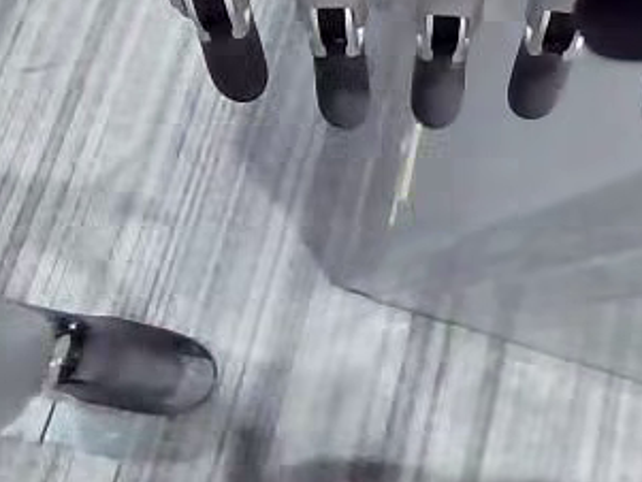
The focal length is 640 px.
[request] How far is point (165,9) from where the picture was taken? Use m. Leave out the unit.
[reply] 0.592
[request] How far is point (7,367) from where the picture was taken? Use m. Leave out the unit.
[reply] 0.320
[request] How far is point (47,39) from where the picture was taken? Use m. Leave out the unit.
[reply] 0.578
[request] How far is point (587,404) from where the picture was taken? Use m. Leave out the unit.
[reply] 0.597
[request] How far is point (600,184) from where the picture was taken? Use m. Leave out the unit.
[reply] 0.250
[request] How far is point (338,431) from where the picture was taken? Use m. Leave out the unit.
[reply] 0.562
